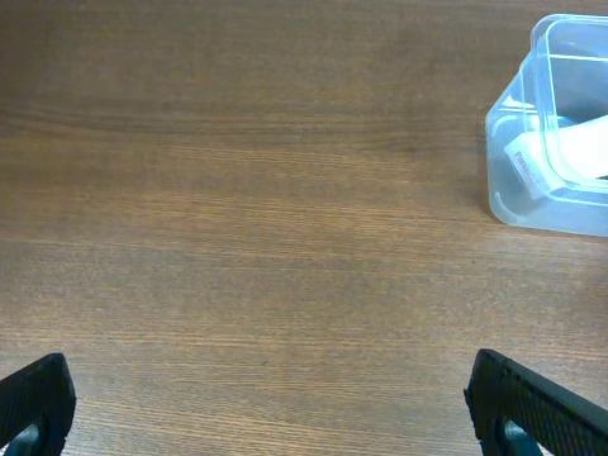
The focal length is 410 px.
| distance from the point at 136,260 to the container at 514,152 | 30.8 centimetres |
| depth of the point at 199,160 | 35.3 centimetres |
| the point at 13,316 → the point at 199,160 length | 19.2 centimetres |
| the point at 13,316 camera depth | 30.1 centimetres |
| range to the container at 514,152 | 32.5 centimetres |
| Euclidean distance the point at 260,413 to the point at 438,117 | 29.3 centimetres |
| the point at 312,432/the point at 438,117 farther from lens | the point at 438,117 |
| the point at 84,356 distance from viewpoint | 29.6 centimetres |
